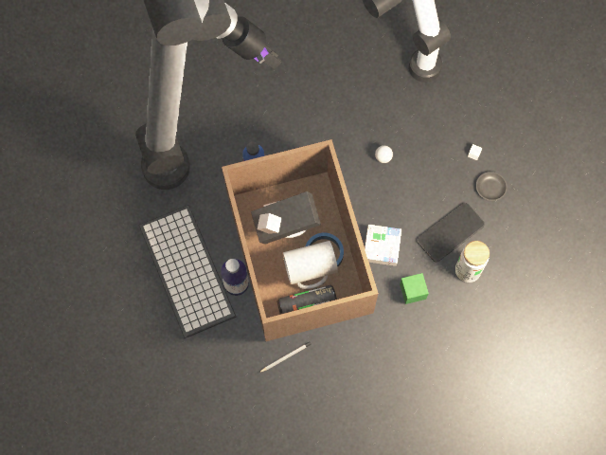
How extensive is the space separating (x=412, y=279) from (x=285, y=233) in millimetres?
313

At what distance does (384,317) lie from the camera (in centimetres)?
247.8

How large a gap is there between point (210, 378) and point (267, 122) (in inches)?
25.74

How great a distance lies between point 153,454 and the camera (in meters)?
2.38

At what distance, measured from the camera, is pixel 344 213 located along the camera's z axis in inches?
97.43

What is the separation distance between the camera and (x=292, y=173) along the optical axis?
254.6 cm

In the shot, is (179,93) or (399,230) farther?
(399,230)

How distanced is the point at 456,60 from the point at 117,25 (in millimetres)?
874

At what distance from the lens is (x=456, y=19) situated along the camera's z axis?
8.979 feet

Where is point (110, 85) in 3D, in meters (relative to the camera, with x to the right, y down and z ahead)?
(-0.486, -0.357, 2.677)

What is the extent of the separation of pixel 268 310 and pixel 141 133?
0.51 meters

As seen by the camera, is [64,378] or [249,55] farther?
[64,378]

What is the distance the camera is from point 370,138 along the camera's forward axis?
262.7 centimetres

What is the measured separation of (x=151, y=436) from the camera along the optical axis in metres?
2.39

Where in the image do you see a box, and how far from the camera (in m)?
[291,216], 2.425 m

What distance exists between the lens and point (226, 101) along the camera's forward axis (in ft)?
8.73

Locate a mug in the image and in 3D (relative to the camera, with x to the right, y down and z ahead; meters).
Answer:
[311, 263], at (0.018, 0.083, 2.416)

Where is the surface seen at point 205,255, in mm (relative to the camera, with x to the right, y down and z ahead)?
(-230, 66, 2511)
